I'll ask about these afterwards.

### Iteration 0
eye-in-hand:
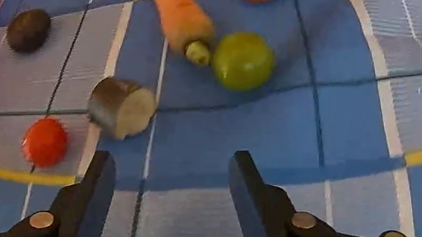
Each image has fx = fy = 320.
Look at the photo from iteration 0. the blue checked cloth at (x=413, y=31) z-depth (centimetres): 16

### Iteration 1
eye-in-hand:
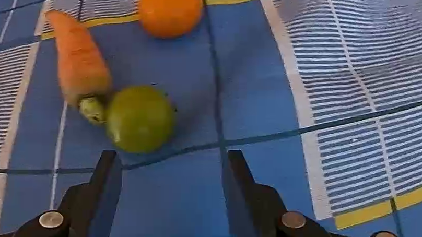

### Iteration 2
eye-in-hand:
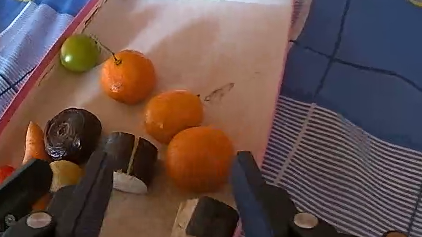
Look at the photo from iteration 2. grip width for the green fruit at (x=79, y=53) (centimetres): 4
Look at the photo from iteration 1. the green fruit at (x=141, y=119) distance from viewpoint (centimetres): 14
